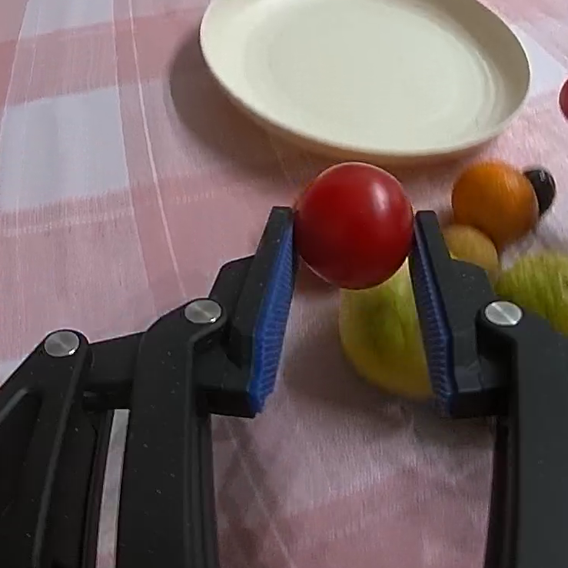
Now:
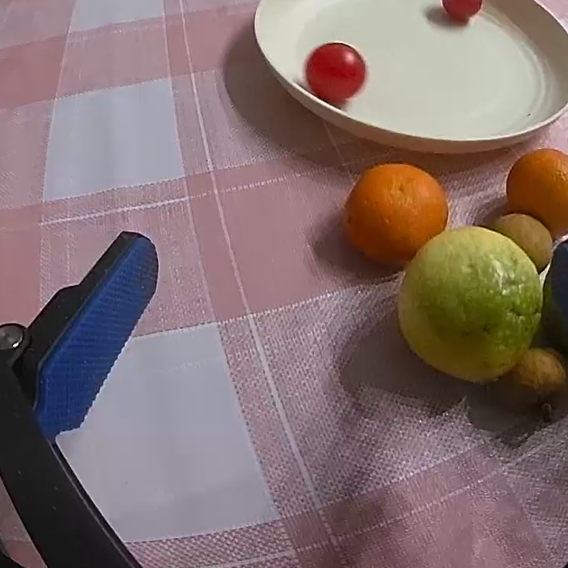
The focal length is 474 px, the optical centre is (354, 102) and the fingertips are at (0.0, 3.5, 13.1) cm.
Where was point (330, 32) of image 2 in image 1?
[276, 39]
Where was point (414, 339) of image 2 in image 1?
[355, 355]
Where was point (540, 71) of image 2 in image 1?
[490, 78]
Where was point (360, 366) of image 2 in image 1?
[302, 380]
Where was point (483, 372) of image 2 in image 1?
[424, 388]
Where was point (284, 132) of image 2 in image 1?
[228, 141]
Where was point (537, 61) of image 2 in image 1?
[487, 68]
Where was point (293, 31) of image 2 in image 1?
[239, 37]
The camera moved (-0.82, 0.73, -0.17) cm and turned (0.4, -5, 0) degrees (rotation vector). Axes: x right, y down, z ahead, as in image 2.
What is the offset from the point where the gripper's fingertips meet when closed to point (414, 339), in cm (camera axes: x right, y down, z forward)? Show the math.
Match in image 1: (355, 355)
Lens distortion: too large to triangulate
Depth: about 15.5 cm
Right of the camera: about 2.2 cm
Down from the camera: about 8.6 cm
From the fingertips = (right, down, depth) - fingertips = (2.2, 8.6, 15.5) - (0.0, 3.5, 13.1) = (2.2, 5.1, 2.4) cm
If I closed now, would that point be between the fingertips? no
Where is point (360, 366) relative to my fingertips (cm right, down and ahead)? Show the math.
Match in image 1: (302, 380)
Lens distortion: too large to triangulate
Depth: about 17.1 cm
Right of the camera: about 0.3 cm
Down from the camera: about 10.7 cm
From the fingertips = (right, down, depth) - fingertips = (0.3, 10.7, 17.1) - (0.0, 3.5, 13.1) = (0.3, 7.2, 4.0) cm
If I closed now, would that point be between the fingertips? no
